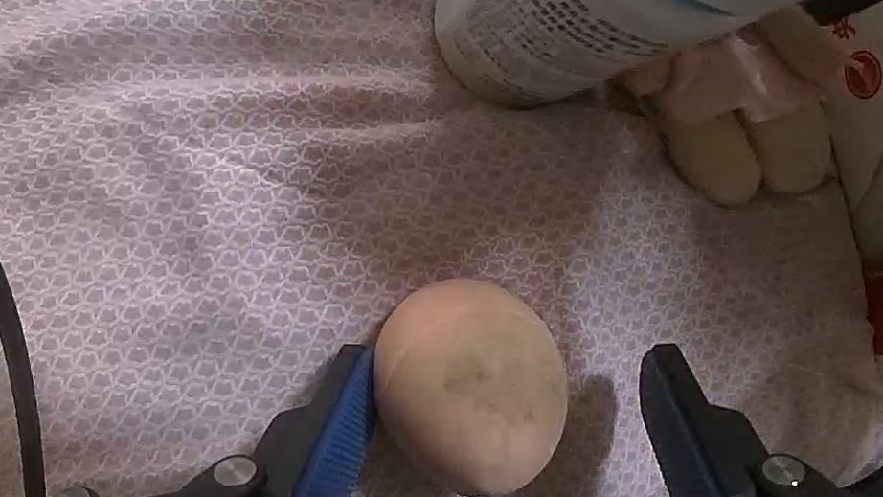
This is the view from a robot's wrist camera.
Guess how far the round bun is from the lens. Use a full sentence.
The round bun sits 9.9 cm from the camera.
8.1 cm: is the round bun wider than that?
no
